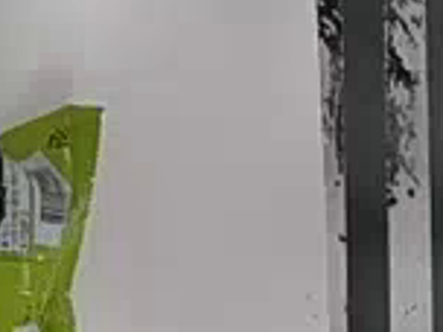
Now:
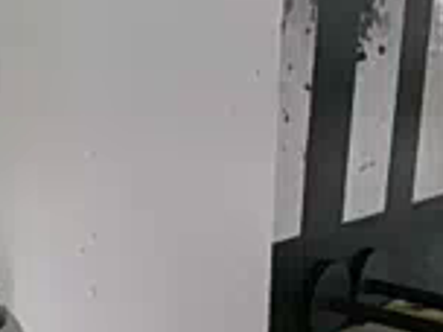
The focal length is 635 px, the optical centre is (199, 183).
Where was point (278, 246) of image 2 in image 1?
out of view
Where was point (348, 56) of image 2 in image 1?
[379, 205]
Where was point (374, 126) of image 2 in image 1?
[412, 269]
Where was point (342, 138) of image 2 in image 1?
[381, 285]
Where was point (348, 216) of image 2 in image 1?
out of view
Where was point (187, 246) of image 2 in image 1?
out of view
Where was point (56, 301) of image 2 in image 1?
out of view
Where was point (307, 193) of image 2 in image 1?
out of view
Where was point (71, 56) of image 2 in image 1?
[133, 329]
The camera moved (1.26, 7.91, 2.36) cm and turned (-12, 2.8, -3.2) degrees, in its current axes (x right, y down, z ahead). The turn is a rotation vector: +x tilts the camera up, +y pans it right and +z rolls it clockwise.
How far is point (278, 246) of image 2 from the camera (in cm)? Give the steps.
Same point in image 1: out of view, so can't triangulate
Estimated depth ≈ 207.4 cm
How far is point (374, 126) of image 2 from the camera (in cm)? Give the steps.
Same point in image 1: (412, 269)
Lens distortion: small
Without the rotation = (412, 269) rotated by (12, -2.8, 3.2) degrees = (375, 146)
Disparity in y = 146 − 126 = 20 px
Pixels from centre = 146 − 183 = -37 px
Depth = (focal length × move down − pixels from centre × move ahead) / disparity = (635 × 7.91 − (-37) × 2.36) / 20 = (5022.85 − (-87.32)) / 20 = 5110.17 / 20 = 255.5 cm
